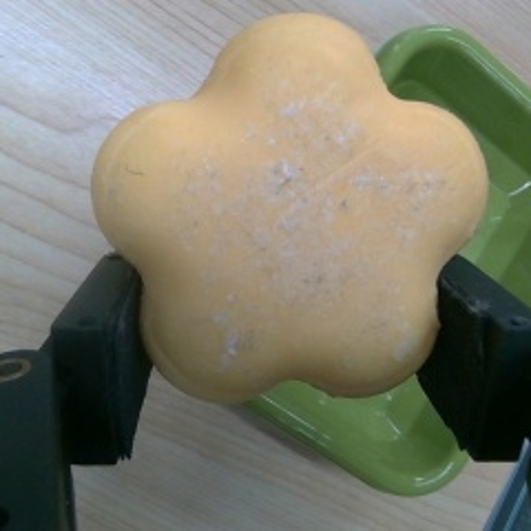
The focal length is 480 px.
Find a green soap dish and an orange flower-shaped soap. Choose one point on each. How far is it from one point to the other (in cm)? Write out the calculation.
Green soap dish: pixel (381, 434), depth ≈ 16.4 cm
Orange flower-shaped soap: pixel (288, 186), depth ≈ 7.0 cm
Gap across the image ≈ 8.0 cm
Depth gap = 16.4 - 7.0 = 9.4 cm
Distance = √(gap across the image² + depth gap²) = √(8.0² + 9.4²) = 12.3 cm
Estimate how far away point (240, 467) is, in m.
0.170
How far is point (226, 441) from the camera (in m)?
0.169
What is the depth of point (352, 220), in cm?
7.2
